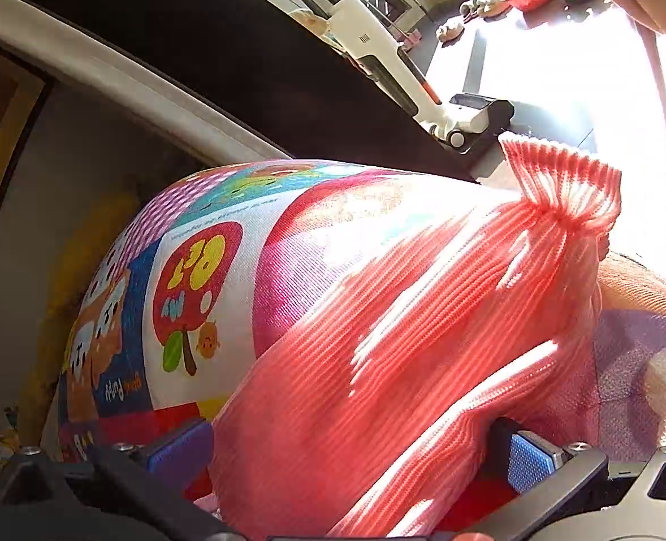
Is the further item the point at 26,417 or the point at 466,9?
the point at 466,9

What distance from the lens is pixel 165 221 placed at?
485 millimetres

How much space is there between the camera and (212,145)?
28.81 inches

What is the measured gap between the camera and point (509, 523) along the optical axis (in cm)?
5.8

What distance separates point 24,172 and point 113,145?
36.4 cm

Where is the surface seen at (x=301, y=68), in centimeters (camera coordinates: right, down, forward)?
(-7.3, -45.5, 87.0)

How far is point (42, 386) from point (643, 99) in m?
2.074

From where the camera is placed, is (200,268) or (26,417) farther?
(26,417)

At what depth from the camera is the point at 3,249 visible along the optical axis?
3.780 ft

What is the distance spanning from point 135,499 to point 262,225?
9.90 inches

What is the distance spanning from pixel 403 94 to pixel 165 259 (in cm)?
100.2

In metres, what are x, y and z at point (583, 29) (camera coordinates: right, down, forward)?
(0.931, -0.960, 1.213)

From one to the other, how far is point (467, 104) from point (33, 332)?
5.837 feet

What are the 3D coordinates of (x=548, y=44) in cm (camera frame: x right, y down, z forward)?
(84.3, -93.8, 136.3)

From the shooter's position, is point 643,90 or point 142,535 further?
point 643,90

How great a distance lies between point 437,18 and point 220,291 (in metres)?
3.119

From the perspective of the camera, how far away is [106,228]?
0.970 m

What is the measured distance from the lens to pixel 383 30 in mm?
1152

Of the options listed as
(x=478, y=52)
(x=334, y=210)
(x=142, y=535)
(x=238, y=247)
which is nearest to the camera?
(x=142, y=535)

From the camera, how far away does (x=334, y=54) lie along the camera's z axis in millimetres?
890

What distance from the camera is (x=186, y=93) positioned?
2.358ft

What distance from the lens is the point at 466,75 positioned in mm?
1791

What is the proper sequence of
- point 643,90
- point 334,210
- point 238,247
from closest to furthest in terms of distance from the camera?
point 334,210
point 238,247
point 643,90
